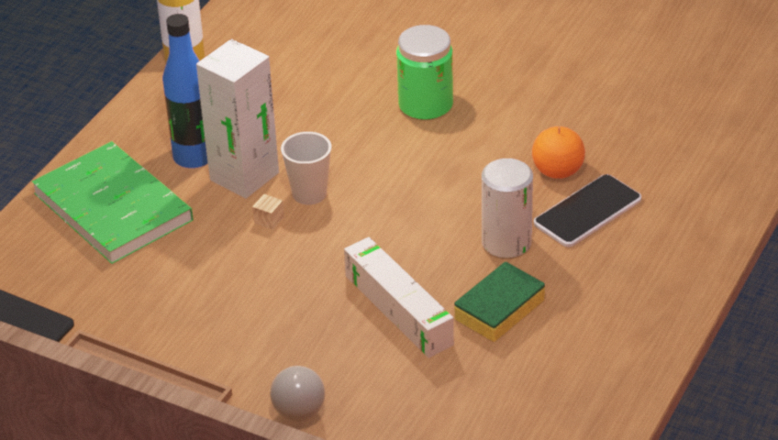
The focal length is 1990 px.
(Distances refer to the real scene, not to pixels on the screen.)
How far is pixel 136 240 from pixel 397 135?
417 mm

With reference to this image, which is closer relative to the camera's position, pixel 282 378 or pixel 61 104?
pixel 282 378

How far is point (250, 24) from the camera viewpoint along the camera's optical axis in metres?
3.027

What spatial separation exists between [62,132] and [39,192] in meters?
1.572

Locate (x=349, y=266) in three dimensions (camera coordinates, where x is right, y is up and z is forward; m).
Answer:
(-0.052, -0.060, 2.568)

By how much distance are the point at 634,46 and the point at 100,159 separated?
810 millimetres

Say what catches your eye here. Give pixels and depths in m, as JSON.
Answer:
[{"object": "box", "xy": [238, 117], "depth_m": 2.625}, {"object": "block", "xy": [268, 212], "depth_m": 2.648}]

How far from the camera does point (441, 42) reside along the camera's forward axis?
2.777m

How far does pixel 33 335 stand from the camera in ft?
5.844

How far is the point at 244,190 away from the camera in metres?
2.706

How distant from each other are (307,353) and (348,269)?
0.144 m

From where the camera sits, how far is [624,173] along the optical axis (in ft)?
8.962

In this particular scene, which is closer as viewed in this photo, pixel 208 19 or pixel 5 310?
pixel 5 310

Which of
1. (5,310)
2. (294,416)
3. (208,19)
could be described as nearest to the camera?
(294,416)

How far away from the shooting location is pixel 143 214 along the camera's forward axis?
266.4 centimetres

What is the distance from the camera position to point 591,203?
2.674 metres

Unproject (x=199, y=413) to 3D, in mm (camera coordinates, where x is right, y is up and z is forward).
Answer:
(-163, -166, 1703)

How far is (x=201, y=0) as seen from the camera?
4630 millimetres
